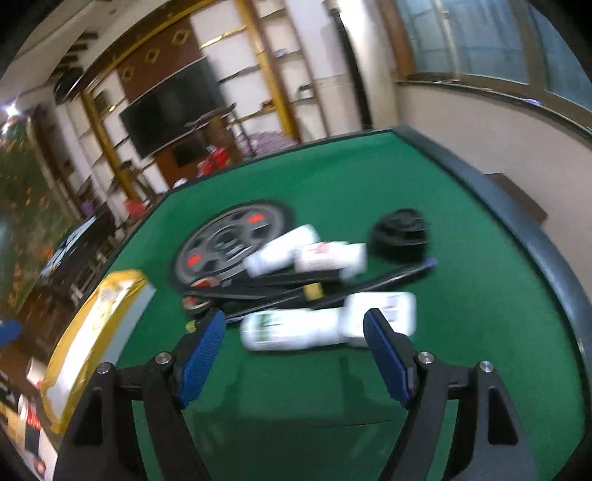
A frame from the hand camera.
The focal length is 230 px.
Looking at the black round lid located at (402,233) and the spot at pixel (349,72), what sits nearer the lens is the black round lid located at (402,233).
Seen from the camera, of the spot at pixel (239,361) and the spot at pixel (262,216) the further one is the spot at pixel (262,216).
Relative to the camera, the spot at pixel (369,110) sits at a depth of 1523 millimeters.
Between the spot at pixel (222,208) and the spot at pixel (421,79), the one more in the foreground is the spot at pixel (222,208).
